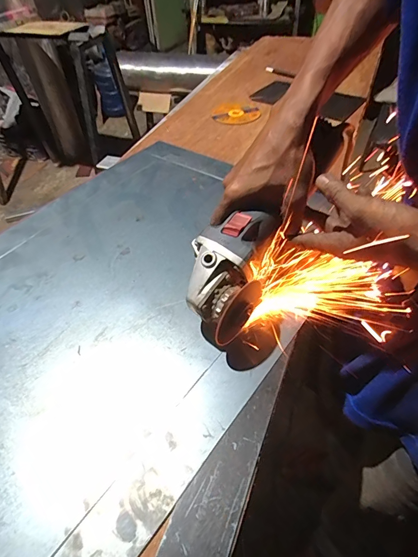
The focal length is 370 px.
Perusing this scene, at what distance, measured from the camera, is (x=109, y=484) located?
0.979 ft

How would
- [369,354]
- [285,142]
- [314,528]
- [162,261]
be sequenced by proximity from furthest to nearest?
[314,528] → [162,261] → [369,354] → [285,142]

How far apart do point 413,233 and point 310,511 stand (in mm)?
1049

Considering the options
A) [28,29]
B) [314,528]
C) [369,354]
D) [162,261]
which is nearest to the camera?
[369,354]

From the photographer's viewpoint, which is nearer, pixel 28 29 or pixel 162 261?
pixel 162 261

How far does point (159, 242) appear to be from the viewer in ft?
1.64

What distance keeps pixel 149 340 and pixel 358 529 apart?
1.731 feet

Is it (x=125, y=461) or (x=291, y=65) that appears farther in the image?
(x=291, y=65)

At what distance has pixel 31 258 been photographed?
1.602ft

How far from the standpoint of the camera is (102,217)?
54.4cm

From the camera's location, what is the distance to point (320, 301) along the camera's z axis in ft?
1.35

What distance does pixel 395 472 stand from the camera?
440 mm

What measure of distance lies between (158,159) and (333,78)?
367 mm

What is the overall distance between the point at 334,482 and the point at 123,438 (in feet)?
3.23

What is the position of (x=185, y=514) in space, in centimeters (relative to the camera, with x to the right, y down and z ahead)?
(-1.8, 18.1, 28.1)

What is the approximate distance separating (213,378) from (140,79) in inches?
105.45

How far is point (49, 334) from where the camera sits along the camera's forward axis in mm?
400

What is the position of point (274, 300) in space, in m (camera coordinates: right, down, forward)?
(0.074, 0.025, 0.411)

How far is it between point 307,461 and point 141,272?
97.8 cm

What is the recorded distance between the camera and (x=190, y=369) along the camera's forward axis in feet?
1.19

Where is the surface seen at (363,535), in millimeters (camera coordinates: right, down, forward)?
(260, 432, 616)

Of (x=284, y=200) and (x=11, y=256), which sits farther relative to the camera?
(x=11, y=256)

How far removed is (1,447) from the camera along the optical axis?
0.32 metres
